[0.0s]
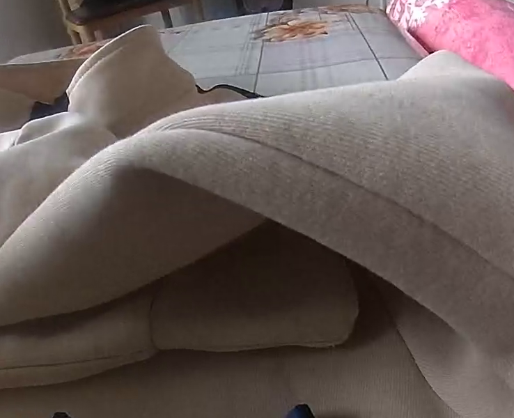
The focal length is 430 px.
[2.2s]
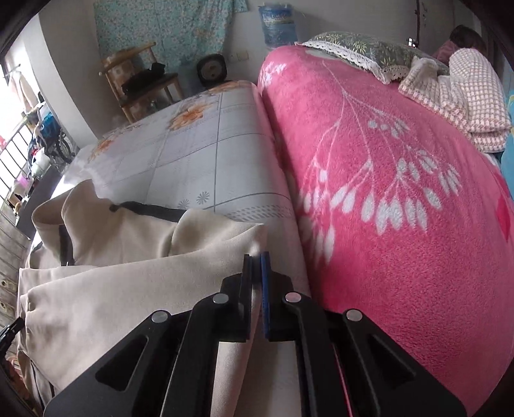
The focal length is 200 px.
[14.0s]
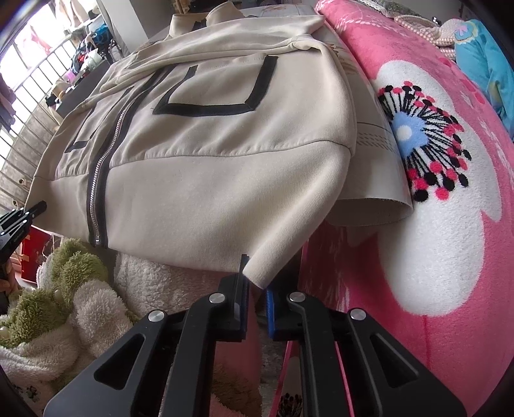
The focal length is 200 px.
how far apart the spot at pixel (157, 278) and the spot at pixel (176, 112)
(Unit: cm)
15.6 centimeters
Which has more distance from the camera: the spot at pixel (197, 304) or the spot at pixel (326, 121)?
The spot at pixel (326, 121)
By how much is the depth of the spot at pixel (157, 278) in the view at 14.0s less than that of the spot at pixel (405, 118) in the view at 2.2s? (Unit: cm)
2.7 centimeters
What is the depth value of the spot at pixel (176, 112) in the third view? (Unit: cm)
16.8 centimeters
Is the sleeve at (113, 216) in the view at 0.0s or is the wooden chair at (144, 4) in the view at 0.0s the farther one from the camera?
The wooden chair
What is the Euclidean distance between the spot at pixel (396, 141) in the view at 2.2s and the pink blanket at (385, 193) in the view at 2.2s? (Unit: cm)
7.3 centimeters
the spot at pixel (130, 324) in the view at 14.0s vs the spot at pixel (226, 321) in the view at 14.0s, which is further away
The spot at pixel (130, 324) in the view at 14.0s
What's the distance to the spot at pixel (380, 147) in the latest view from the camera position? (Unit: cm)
11.1 centimeters
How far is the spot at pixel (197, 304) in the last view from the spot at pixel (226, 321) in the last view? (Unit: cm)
1.4 centimeters
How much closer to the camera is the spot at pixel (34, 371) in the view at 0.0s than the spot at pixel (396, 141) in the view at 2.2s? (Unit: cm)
2.5 centimeters
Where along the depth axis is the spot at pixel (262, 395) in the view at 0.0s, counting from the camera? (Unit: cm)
11.7 centimeters
